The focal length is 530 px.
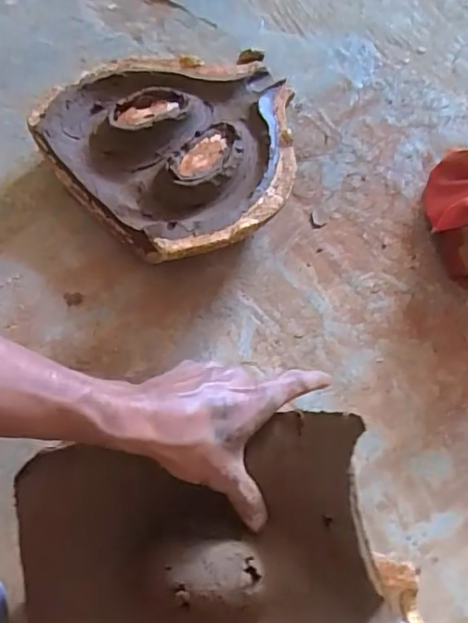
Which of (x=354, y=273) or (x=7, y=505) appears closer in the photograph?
(x=7, y=505)

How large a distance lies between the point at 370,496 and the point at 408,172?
355 mm

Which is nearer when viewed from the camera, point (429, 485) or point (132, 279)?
point (429, 485)

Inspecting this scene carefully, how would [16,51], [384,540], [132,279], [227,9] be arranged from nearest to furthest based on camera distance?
1. [384,540]
2. [132,279]
3. [16,51]
4. [227,9]

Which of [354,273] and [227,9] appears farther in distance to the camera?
[227,9]

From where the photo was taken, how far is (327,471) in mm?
381

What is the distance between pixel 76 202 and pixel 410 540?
46.6 centimetres

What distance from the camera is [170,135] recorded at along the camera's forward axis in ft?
1.846

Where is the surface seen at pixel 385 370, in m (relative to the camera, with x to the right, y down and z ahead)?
(0.145, 0.056, 0.505)

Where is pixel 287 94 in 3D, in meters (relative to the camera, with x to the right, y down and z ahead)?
(0.060, -0.244, 0.589)

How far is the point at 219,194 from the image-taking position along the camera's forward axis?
524 mm

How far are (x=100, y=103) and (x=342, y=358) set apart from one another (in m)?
0.383

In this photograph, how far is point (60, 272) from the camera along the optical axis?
550mm

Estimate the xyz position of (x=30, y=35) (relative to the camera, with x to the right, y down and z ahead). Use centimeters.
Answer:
(-26.4, -35.8, 68.2)

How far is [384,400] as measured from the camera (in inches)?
19.34

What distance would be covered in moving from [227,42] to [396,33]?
0.222m

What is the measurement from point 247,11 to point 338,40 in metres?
0.141

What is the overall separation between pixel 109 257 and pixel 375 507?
1.162 feet

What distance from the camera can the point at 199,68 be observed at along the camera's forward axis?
1.975ft

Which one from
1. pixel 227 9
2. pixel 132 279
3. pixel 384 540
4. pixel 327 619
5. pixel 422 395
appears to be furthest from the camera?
pixel 227 9

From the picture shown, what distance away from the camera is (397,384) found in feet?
1.632

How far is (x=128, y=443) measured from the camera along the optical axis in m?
0.335

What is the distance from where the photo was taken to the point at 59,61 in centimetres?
65.8
